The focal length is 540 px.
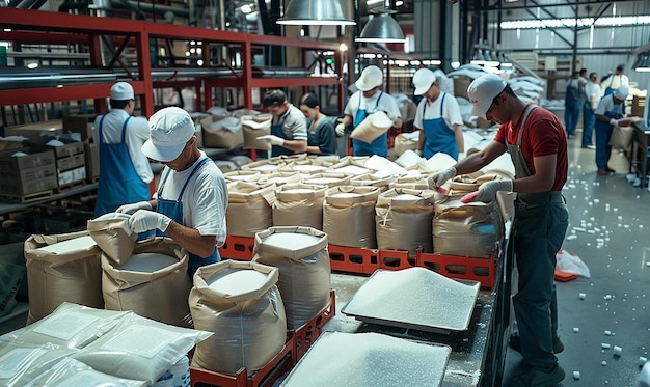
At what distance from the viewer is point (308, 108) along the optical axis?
224 inches

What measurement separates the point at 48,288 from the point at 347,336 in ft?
3.87

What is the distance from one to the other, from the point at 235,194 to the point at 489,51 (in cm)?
1148

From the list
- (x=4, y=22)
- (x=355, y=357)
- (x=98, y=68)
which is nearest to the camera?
(x=355, y=357)

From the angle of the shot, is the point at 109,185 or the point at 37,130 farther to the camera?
the point at 37,130

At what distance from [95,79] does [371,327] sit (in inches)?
119

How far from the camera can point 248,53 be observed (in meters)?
6.15

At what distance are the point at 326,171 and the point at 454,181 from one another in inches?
38.4

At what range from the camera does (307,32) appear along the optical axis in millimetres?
9820

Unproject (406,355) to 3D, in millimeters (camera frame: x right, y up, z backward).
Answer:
(282, -560, -1851)

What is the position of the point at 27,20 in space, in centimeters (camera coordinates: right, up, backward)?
(-188, 110, -338)

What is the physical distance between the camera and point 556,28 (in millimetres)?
22938

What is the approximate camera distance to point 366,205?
3012 mm

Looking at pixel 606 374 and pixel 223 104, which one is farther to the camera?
pixel 223 104

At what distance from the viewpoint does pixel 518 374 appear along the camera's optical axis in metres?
3.70

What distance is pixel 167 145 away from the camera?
227 centimetres

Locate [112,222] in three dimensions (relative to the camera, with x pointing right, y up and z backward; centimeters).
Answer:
(-82, -11, -207)

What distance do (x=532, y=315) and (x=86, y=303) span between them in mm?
2608

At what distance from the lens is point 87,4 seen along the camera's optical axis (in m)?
7.42

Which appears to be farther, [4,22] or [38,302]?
[4,22]

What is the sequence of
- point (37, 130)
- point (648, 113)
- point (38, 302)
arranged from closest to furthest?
point (38, 302)
point (37, 130)
point (648, 113)

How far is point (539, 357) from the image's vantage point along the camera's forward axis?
348cm

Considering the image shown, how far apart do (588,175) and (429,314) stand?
9.69 m
